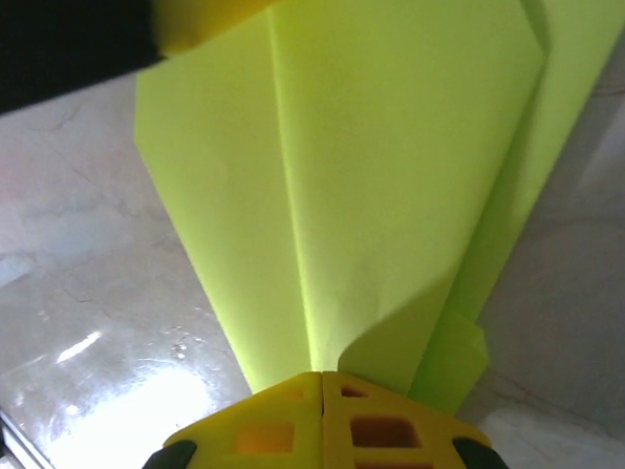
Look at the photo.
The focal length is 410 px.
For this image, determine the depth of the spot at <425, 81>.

6.1 cm.

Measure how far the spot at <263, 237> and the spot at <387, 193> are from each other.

3.1 cm.

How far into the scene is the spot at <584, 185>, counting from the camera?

6.0 cm.

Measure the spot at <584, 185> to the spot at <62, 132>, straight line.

14.2 cm.

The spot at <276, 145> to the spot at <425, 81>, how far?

3.1 cm.

